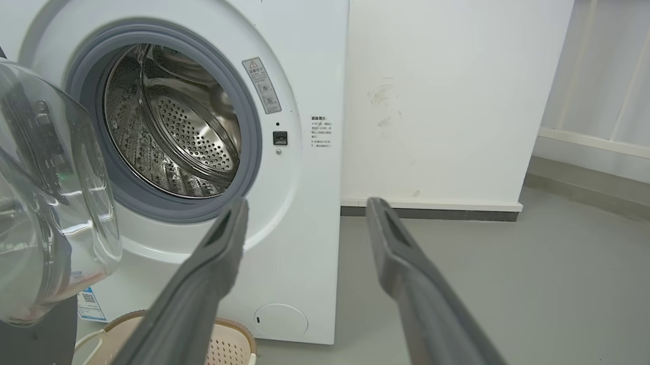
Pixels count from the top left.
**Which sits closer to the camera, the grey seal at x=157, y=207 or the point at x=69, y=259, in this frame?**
point at x=69, y=259

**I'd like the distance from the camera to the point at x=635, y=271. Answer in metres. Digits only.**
0.927

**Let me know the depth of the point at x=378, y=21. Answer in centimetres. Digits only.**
91.1

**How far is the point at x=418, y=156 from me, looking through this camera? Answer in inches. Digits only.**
42.5

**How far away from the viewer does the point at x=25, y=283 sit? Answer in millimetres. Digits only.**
250

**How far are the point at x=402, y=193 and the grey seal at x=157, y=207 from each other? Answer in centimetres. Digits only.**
84.0

